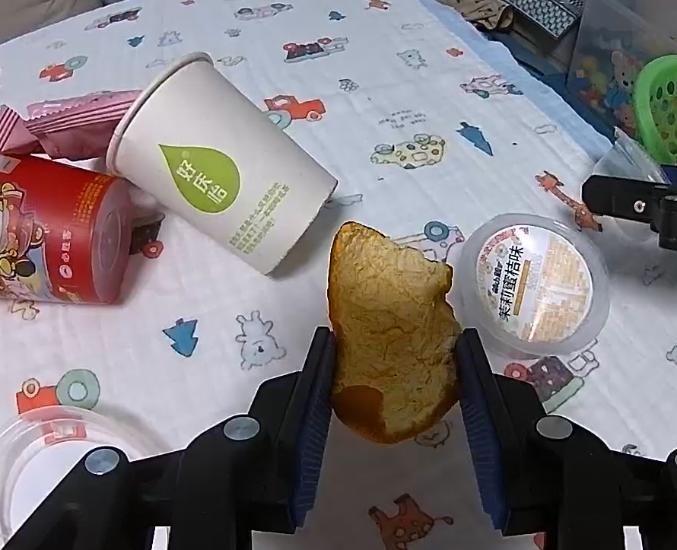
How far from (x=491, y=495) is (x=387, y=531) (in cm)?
10.1

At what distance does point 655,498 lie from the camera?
0.192ft

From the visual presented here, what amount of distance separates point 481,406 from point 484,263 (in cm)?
11.1

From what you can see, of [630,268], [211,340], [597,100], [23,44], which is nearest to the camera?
[211,340]

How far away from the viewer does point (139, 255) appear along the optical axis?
0.724ft

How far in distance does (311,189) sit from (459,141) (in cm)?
13.9

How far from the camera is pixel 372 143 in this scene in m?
0.273

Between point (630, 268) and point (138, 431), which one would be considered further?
point (630, 268)

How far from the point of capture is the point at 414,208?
0.245 meters

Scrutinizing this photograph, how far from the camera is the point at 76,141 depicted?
0.547 ft

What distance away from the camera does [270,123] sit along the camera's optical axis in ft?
0.609

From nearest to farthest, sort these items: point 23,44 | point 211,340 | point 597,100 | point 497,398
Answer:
point 497,398 < point 211,340 < point 23,44 < point 597,100

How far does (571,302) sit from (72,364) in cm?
22.6

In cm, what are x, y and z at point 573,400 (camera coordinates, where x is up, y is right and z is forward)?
(-5.9, 10.3, 18.6)

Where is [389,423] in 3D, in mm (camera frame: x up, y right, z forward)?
(-37, 12, 113)

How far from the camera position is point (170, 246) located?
224 mm

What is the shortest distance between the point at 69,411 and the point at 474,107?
303 mm

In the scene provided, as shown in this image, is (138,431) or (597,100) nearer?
(138,431)

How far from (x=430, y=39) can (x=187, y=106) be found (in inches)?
10.64

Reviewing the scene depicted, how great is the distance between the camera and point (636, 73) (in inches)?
26.15

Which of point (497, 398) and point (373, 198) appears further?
point (373, 198)

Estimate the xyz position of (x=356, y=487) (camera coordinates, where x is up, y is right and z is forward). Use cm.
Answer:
(-8.1, 0.5, 16.7)

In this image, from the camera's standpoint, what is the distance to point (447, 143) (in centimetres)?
27.7
